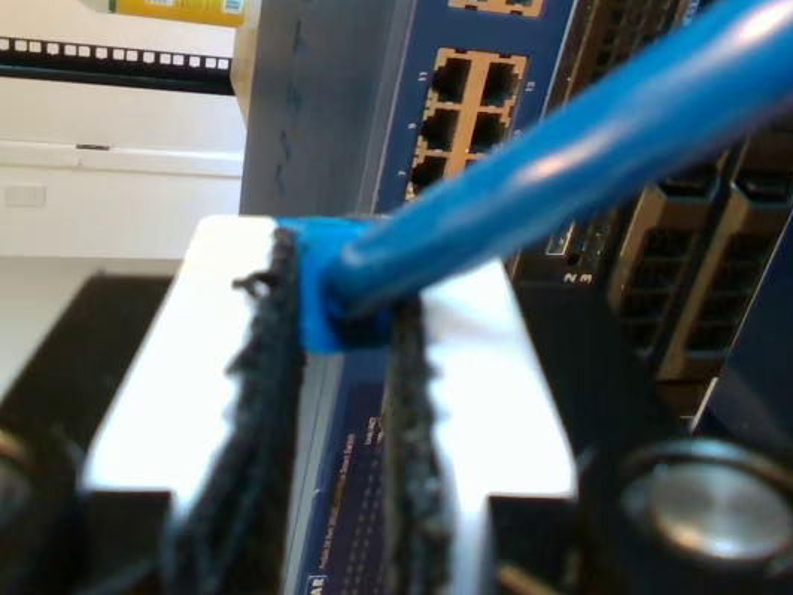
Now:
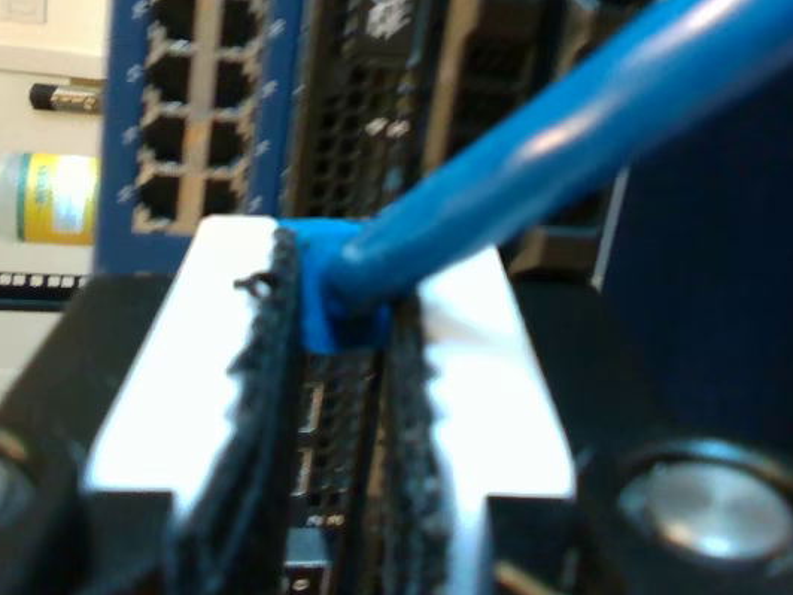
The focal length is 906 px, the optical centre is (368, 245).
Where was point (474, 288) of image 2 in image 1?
moved
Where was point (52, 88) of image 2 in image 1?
out of view
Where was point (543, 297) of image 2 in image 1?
on the gripper
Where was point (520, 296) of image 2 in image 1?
on the gripper
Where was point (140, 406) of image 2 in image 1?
on the gripper
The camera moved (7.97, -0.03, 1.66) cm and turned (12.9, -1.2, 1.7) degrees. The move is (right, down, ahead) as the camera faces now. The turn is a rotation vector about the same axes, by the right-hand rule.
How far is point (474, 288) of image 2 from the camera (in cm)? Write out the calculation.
In image 1: it moved, so can't triangulate
Depth by eye ≈ 9.4 cm
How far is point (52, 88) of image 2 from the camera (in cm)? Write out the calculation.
In image 1: out of view, so can't triangulate
Depth by eye ≈ 288.8 cm
